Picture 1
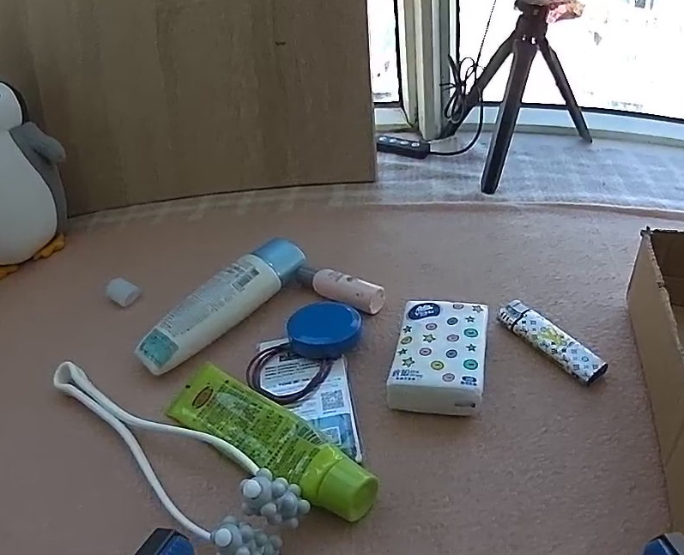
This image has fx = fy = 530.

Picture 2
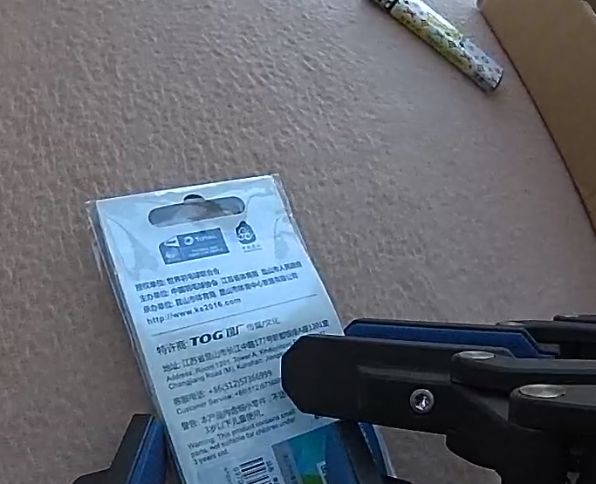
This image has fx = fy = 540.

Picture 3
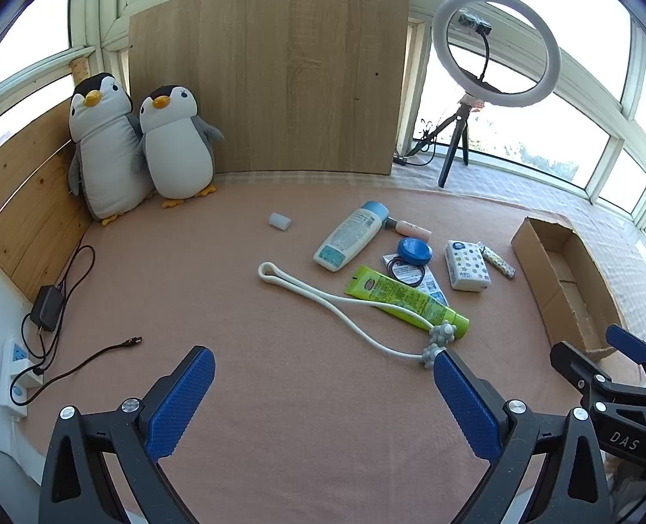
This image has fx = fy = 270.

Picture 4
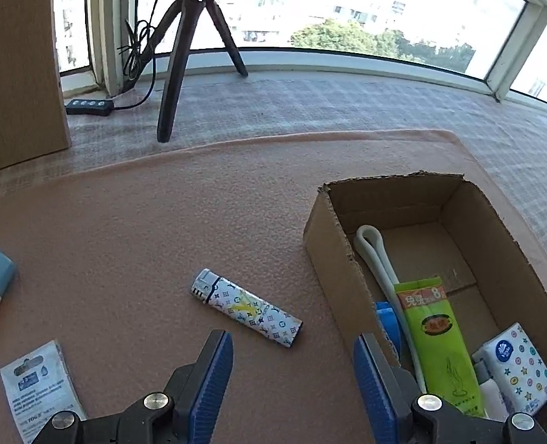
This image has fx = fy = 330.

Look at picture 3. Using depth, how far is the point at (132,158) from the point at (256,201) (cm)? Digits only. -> 25.4
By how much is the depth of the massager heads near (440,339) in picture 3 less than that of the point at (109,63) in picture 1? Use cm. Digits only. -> 26.2
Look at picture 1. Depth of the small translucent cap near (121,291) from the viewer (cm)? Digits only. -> 43.8
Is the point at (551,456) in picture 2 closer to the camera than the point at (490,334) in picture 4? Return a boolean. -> true
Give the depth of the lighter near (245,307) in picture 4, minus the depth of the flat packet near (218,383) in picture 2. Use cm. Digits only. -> 9.3
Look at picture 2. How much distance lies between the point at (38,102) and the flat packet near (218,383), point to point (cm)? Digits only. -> 10.4
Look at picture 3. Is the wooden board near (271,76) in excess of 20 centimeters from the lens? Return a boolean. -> true
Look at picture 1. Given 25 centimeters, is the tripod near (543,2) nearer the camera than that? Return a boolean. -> false
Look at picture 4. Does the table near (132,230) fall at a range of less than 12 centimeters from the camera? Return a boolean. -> false
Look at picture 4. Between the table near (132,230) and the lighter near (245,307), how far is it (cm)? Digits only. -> 11.9
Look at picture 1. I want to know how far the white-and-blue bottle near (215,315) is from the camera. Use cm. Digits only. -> 37.3
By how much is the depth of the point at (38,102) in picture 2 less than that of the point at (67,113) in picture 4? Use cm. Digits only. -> 20.4
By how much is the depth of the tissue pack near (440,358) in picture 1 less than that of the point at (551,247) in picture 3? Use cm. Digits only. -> 9.1
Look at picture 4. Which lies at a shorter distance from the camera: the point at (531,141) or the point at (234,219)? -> point at (234,219)
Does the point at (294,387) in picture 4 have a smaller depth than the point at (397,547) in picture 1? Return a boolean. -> true
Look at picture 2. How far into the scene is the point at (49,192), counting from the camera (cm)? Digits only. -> 14.0
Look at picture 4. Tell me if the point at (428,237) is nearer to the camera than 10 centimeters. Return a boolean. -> false
